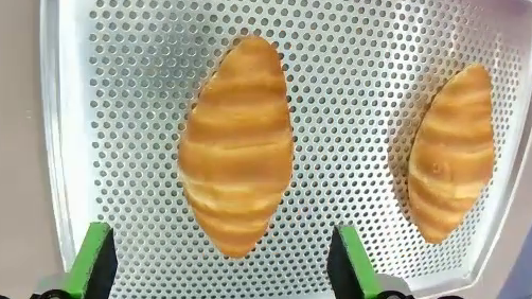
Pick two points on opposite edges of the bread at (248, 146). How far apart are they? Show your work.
True size ~ 6.6 cm
Opposite edges: (179, 146), (291, 146)
Apparent size = 291 - 179 = 112 px
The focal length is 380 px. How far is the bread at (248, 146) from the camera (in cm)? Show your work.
Distance from the camera = focal length * true size / apparent size = 380 * 6.6 / 112 = 22.4 cm
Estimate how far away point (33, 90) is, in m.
0.232
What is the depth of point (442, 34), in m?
0.247
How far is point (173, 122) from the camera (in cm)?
24.6
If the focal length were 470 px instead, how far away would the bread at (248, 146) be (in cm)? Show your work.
Distance from the camera = focal length * true size / apparent size = 470 * 6.6 / 112 = 27.7 cm
